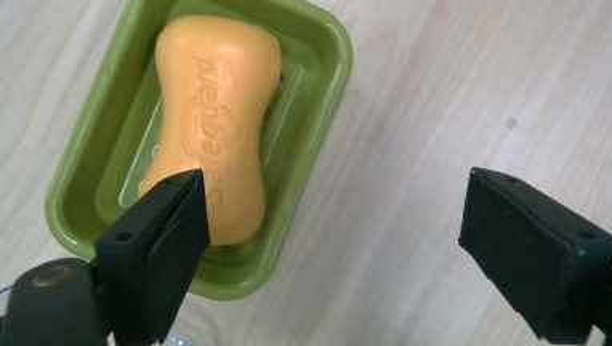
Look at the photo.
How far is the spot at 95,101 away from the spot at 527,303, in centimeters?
15.0 centimeters
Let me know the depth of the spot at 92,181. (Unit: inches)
5.6 inches
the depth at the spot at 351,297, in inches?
7.4 inches
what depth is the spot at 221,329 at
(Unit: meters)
0.178 meters
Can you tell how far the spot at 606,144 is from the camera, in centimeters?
21.1 centimeters
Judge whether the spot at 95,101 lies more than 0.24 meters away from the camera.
Nope
